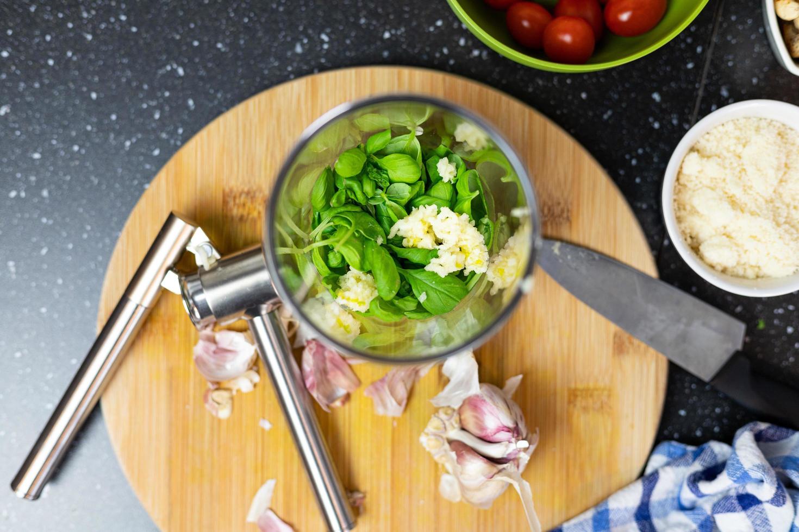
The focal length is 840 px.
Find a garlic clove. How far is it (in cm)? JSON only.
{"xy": [326, 375], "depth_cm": 37.5}
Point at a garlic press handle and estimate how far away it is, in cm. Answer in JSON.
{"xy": [102, 356], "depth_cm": 37.0}
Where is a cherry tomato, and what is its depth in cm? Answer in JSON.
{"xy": [569, 40], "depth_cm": 37.1}
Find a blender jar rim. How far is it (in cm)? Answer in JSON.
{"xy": [343, 114], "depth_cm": 30.6}
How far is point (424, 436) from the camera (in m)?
0.38
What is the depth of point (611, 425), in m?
0.38
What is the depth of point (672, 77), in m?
0.41
